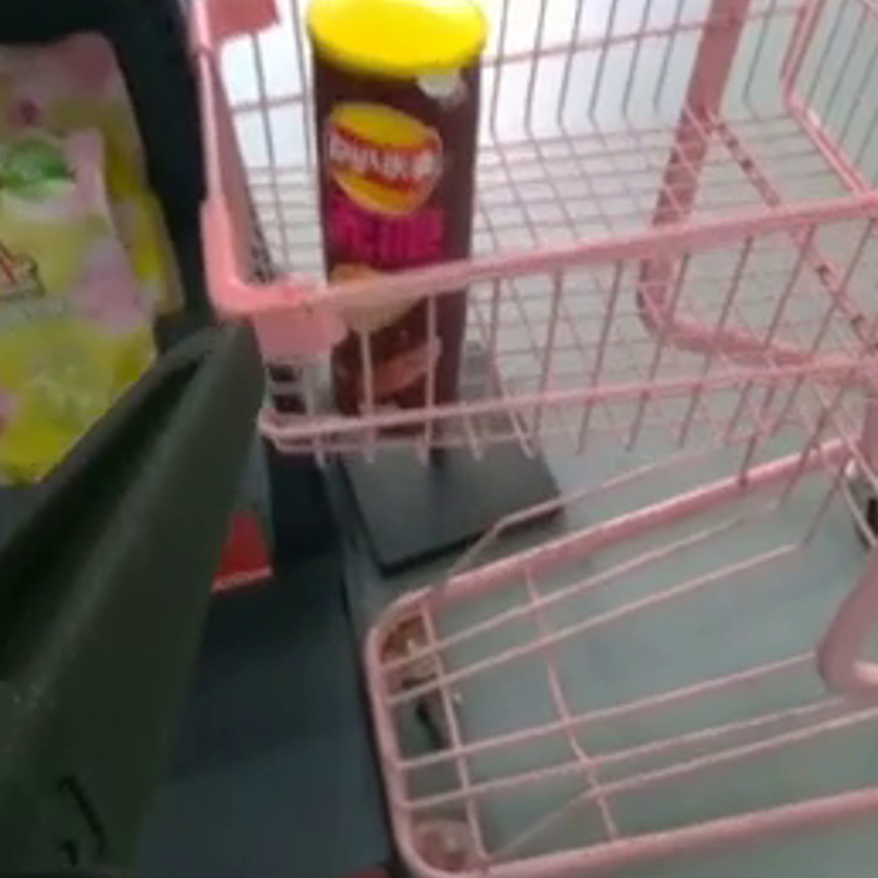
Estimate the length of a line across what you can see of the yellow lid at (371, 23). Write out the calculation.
Real span ≈ 6.9 cm
Edges: (308, 13), (486, 41)
Span in the image = sqrt((486 - 308)^2 + (41 - 13)^2) = 180 px
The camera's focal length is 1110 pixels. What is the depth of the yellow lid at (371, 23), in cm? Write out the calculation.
Distance from the camera = focal length * real span / span in the image = 1110 * 6.9 / 180 = 42.5 cm
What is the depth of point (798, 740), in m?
1.065
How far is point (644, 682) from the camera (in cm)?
113.3
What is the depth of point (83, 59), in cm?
63.9
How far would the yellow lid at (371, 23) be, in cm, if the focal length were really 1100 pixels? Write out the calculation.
Distance from the camera = focal length * real span / span in the image = 1100 * 6.9 / 180 = 42.2 cm
